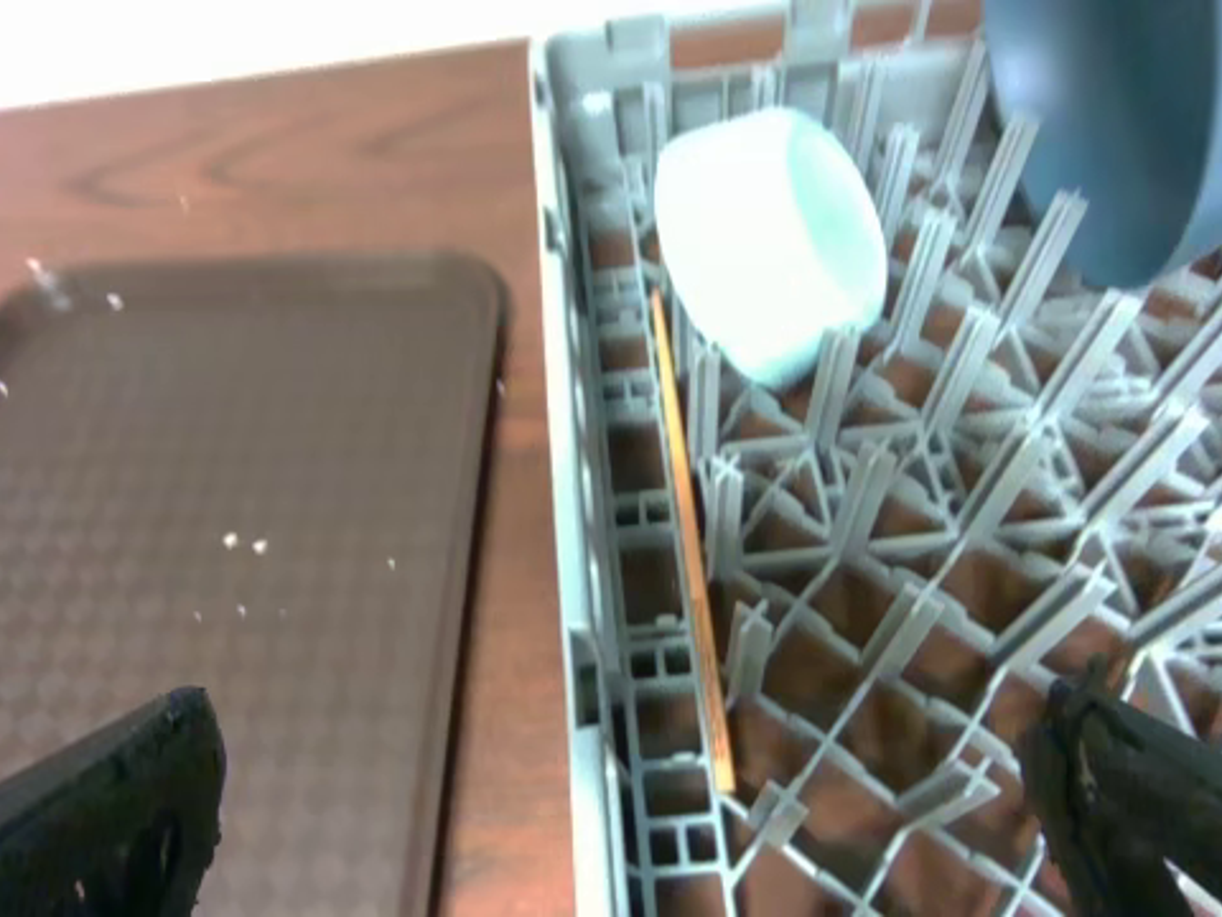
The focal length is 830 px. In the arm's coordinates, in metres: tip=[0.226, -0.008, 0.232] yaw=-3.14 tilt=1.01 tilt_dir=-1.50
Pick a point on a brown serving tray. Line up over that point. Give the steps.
Brown serving tray: pixel (179, 508)
Going straight down, the gripper lands at: (679, 913)
Gap right in the image ≈ -0.236 m
Gap up in the image ≈ 0.171 m
Image right, in the arm's axes = (cos(yaw), sin(yaw)) = (cos(-3.14), sin(-3.14)) = (-1.000, -0.002)
Image up, in the arm's axes = (-sin(yaw), cos(yaw)) = (0.002, -1.000)
Move = gap right × image right + gap up × image up = -0.236 × (-1.000, -0.002) + 0.171 × (0.002, -1.000) = (0.236, -0.171) m
Target = tip + move = (0.226, -0.008) + (0.236, -0.171) = (0.462, -0.179) m
Distance to move = √(0.236² + (-0.171)²) = 0.291 m
Lined up to begin with (within 0.02 m)? 0.291 ≥ 0.02, so no
